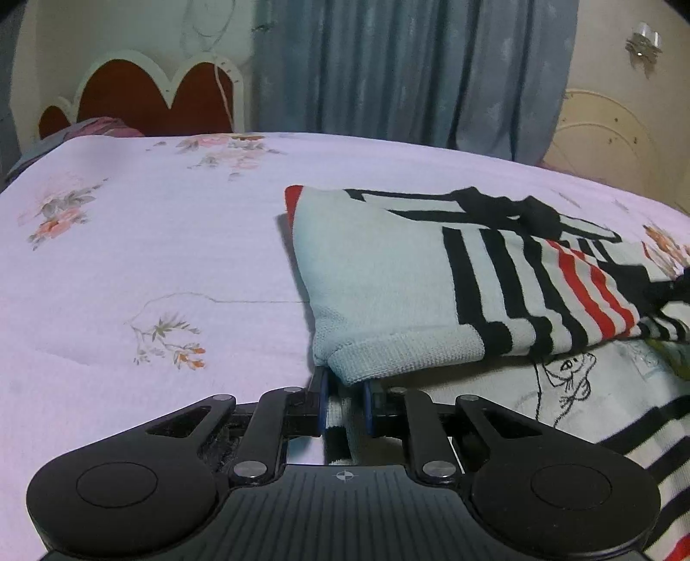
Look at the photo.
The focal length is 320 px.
Measured from the camera, the red headboard located at column 160, row 95 is 116.6 cm away.
Depth-wise, of the cartoon drawing located at column 561, row 380 and the white floral sheet located at column 151, row 259, the nearer is the cartoon drawing.
Between the spot at pixel column 476, row 183 and the small pale mint knit sweater located at column 388, row 268, the one closer to the camera is the small pale mint knit sweater located at column 388, row 268.
In the depth comparison of the spot at pixel column 437, row 65 and the spot at pixel column 403, row 357, the closer one is the spot at pixel column 403, row 357.
The spot at pixel column 107, row 180 has a depth from the camera of 31.1 cm.
Measured from the camera, the spot at pixel column 305, row 310 is 19.5 cm away.
The spot at pixel column 333, row 80 sits 121.6 cm from the camera.
